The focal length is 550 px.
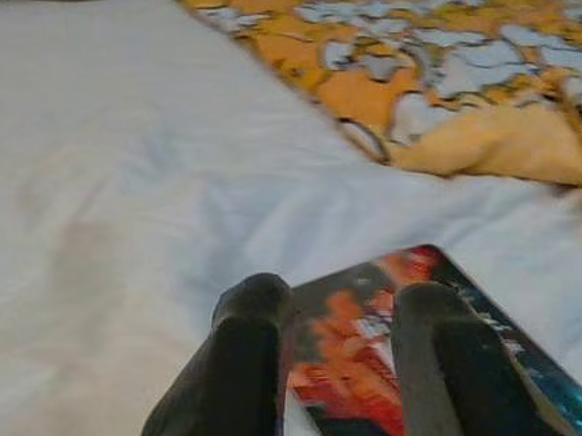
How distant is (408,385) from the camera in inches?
3.51

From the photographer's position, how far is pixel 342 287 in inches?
12.70

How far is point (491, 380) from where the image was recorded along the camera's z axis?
2.55 inches

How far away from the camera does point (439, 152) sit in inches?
18.23

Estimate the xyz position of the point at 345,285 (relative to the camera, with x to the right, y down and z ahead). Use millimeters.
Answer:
(32, 41, 324)

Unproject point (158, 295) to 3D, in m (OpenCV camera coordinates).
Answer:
(-0.073, 0.043, 0.302)

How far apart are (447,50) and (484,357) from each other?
0.769 meters

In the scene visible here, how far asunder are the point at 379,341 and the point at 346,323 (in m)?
0.020

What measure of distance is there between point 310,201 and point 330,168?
0.254 ft

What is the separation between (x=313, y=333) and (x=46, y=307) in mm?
153

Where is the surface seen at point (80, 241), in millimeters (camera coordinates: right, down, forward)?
(-141, 16, 369)

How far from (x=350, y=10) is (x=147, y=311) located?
2.647ft

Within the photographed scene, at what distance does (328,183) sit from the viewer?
0.432 m

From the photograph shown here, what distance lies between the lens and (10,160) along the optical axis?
18.74 inches

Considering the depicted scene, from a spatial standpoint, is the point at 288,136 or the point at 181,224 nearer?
the point at 181,224

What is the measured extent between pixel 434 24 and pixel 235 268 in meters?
0.719

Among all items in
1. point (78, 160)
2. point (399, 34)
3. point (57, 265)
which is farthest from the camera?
point (399, 34)

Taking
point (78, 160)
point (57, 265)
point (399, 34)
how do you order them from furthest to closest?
point (399, 34)
point (78, 160)
point (57, 265)

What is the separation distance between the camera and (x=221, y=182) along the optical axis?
1.384 feet

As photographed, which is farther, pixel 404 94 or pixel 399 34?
pixel 399 34

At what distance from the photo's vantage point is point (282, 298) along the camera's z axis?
3.64 inches

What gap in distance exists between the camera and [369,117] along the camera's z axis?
0.558 meters

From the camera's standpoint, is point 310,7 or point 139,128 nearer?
point 139,128
